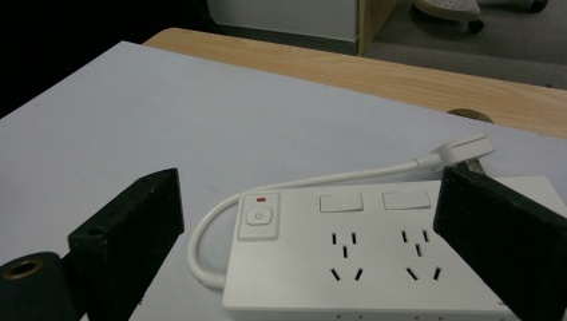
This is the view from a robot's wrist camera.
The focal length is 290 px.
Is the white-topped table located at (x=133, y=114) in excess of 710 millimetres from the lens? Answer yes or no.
No
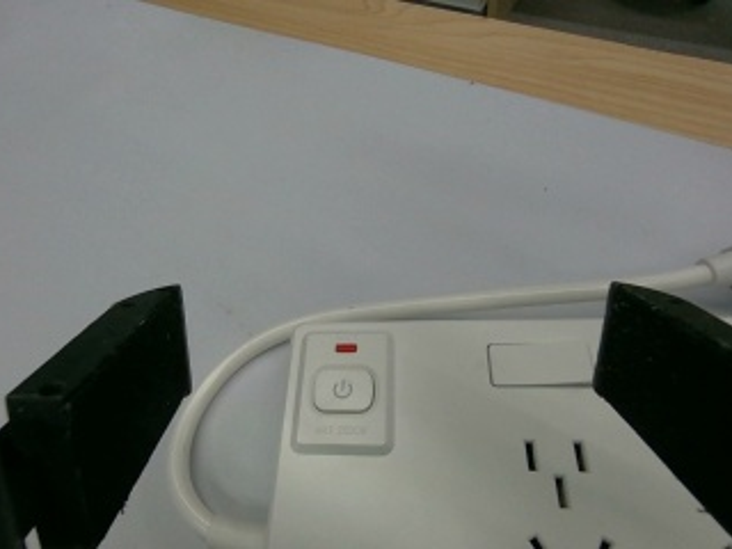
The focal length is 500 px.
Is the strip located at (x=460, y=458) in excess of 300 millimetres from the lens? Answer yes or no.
No
